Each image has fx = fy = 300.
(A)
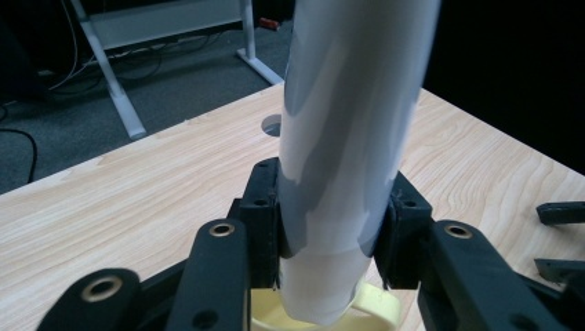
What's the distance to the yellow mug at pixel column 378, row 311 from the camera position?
~174 mm
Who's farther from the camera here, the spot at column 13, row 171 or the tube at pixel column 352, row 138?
the spot at column 13, row 171
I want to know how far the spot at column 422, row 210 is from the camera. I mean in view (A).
~75 mm
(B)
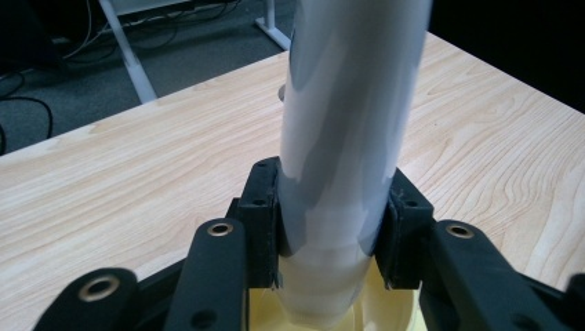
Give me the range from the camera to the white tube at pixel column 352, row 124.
~59 mm
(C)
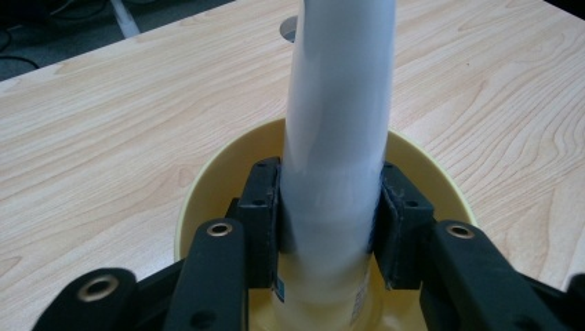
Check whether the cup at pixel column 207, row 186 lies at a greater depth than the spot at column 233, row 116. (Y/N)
N
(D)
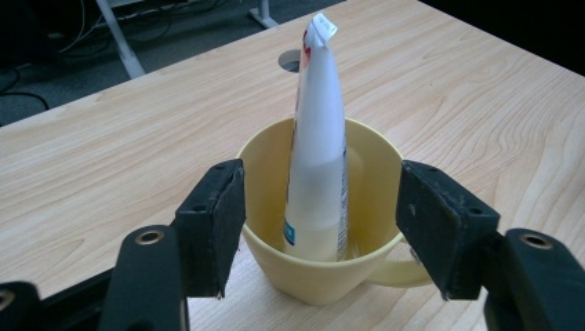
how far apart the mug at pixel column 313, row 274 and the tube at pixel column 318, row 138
~57 mm
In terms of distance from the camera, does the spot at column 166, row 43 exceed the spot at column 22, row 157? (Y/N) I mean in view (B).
Y
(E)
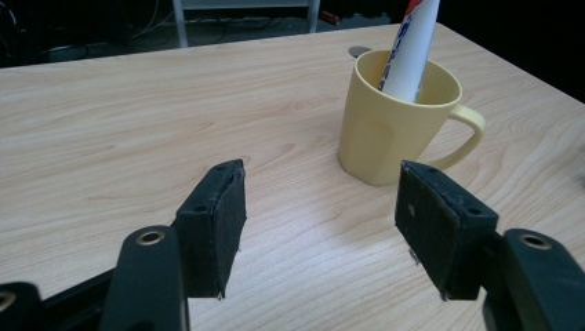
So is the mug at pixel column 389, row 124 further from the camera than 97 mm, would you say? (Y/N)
Y
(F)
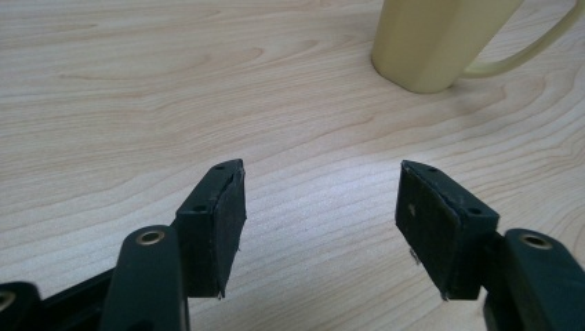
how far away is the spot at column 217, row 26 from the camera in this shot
~252 mm
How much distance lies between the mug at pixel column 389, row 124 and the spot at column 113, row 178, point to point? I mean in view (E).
~238 mm
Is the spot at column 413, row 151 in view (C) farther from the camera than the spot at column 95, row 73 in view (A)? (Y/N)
N
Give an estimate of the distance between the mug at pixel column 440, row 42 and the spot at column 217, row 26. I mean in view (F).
~174 mm
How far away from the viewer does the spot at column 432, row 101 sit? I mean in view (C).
~249 mm
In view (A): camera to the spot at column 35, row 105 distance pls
~1454 mm
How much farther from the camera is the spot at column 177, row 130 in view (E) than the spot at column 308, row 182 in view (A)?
245 mm
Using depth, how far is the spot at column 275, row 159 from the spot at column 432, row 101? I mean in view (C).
~201 mm
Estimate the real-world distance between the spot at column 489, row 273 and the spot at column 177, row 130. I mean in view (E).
~301 mm
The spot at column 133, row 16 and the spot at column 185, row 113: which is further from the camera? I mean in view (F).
the spot at column 133, row 16
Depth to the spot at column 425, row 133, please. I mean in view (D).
~296 mm
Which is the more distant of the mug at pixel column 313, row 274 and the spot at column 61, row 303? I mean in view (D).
the mug at pixel column 313, row 274
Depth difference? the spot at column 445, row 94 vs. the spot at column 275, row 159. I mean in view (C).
~155 mm
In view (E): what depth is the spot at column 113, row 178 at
~262 mm
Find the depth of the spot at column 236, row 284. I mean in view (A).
~54 mm
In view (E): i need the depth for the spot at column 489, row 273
~69 mm
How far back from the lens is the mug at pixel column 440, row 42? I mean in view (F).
~195 mm
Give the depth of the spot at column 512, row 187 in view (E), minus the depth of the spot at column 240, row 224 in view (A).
238 mm
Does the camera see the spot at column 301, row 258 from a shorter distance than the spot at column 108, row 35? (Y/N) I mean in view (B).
Y
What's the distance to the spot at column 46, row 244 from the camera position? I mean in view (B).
~239 mm
